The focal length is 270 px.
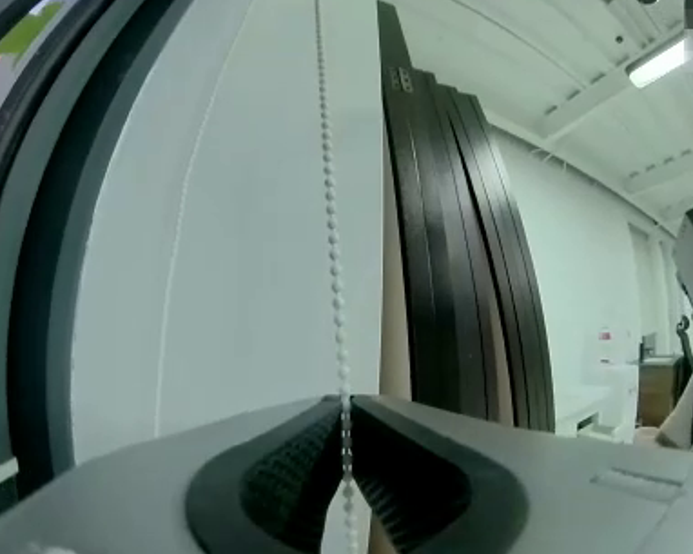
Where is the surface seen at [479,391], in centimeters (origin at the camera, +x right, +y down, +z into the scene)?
(23.1, 19.9, 43.3)

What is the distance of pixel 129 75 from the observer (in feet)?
0.535

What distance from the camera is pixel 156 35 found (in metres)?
0.178

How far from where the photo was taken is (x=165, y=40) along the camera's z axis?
0.644 feet

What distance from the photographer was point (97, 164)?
15.6cm

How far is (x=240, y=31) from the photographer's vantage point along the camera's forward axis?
22.9 cm

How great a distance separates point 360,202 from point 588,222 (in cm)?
305.4

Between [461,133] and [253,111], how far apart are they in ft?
1.583

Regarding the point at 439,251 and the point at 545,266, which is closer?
the point at 439,251

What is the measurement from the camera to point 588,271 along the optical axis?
200.8cm

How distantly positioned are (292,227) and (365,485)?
18.1cm

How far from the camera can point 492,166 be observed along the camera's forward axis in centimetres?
53.9

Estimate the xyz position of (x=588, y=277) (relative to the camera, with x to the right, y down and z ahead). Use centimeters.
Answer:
(215.7, 1.9, 199.4)

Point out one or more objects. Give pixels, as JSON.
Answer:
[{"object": "thin white bead chain", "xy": [327, 169]}]

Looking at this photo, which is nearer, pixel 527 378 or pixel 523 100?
pixel 527 378

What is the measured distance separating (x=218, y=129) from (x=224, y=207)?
0.076 metres

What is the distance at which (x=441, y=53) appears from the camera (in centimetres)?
140.5

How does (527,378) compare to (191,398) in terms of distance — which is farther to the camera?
(527,378)
